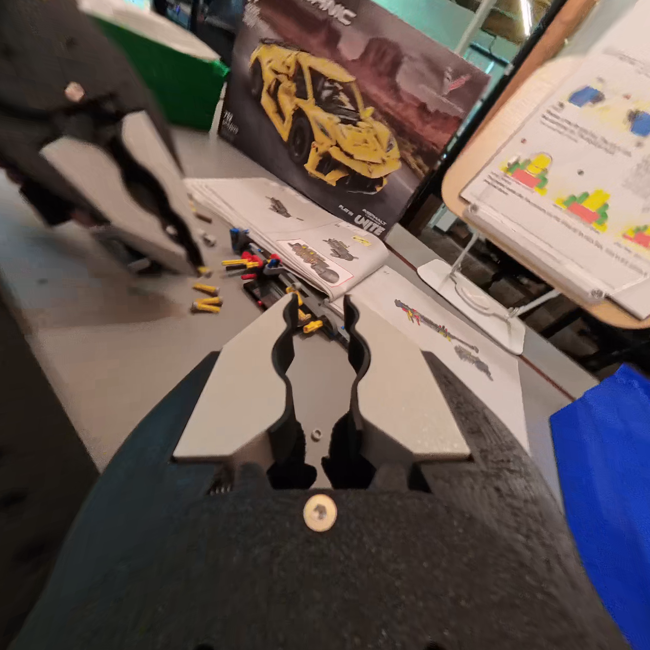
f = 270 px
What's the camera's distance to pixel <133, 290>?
Approximately 21.7 centimeters

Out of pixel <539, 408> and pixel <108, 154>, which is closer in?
Pixel <108, 154>

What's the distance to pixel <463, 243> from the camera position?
Approximately 361.0 centimeters

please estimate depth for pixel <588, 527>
Approximately 22.7 centimeters

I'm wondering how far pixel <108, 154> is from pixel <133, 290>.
Approximately 9.7 centimeters

